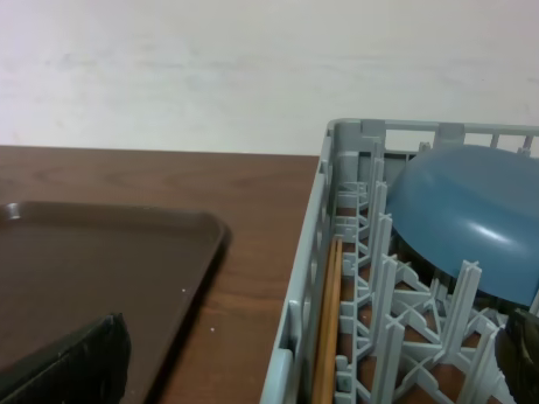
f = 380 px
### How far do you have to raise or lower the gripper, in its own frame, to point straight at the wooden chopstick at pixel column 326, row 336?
12.7 cm down

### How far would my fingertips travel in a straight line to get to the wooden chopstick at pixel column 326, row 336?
about 18.7 cm

